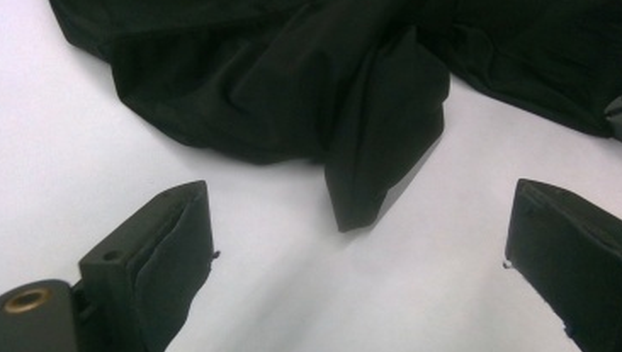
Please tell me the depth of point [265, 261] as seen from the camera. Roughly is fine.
16 centimetres
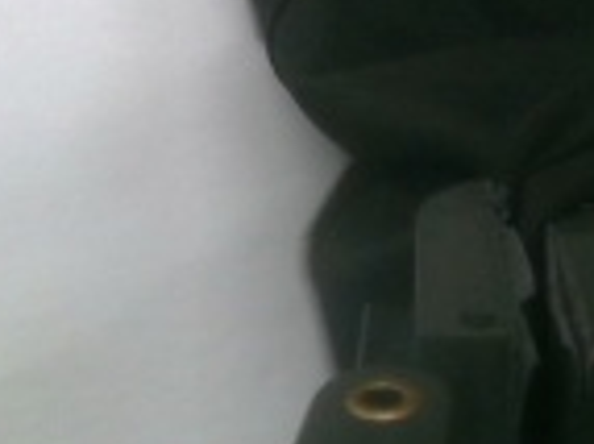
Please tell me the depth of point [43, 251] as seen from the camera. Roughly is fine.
20 centimetres
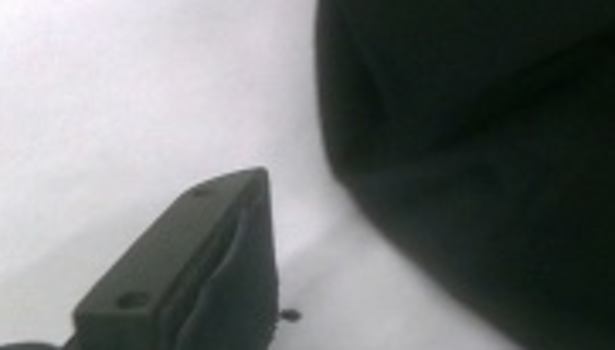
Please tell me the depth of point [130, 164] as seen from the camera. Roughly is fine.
13 centimetres
